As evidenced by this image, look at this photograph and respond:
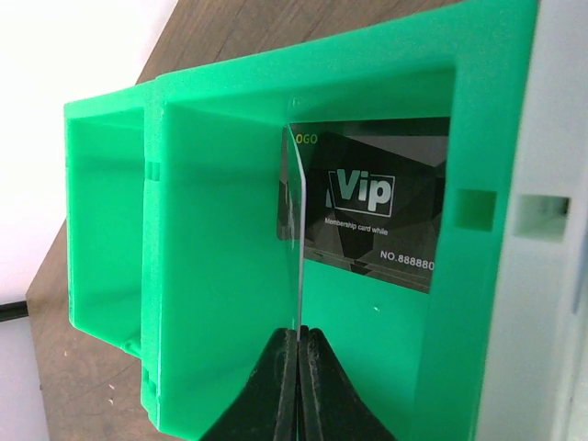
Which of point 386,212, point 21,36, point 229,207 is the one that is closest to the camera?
point 386,212

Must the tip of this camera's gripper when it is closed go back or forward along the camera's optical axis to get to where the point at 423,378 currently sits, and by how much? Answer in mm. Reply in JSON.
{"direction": "back", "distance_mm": 26}

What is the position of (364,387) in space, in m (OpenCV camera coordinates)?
(0.034, 0.079, 0.169)

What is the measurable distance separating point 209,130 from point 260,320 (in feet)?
0.312

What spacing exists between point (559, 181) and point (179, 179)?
4.64 inches

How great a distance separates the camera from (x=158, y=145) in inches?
5.19

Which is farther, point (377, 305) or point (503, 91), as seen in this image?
point (377, 305)

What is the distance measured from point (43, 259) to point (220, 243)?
59.5 centimetres

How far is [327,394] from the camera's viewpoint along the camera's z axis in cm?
6.1

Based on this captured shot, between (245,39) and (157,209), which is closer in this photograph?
(157,209)

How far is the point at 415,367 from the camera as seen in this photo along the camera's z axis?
15.0 centimetres

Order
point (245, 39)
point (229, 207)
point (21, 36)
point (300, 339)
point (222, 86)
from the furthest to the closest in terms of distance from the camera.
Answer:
1. point (21, 36)
2. point (245, 39)
3. point (229, 207)
4. point (222, 86)
5. point (300, 339)

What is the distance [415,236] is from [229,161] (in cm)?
8.0

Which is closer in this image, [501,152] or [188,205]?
[501,152]

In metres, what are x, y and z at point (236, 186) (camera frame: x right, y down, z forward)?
(-0.024, -0.015, 0.155)

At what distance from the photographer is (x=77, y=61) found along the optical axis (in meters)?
0.284

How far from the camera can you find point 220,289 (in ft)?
0.520

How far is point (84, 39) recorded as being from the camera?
0.886ft

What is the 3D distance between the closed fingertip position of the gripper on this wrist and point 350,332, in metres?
0.084

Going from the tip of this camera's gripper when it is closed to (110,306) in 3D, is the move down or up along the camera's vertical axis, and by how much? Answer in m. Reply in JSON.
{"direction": "down", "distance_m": 0.024}

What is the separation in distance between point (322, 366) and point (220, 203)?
95 millimetres

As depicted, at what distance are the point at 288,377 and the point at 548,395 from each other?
0.142ft

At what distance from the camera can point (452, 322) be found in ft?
0.211

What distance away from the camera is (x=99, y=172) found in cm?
22.5

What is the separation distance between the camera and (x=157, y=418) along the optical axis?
146 mm

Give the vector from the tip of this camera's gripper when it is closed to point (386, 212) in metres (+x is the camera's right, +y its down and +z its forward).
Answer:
(0.033, -0.037, 0.037)

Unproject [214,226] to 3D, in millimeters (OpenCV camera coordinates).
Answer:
(-33, 3, 151)
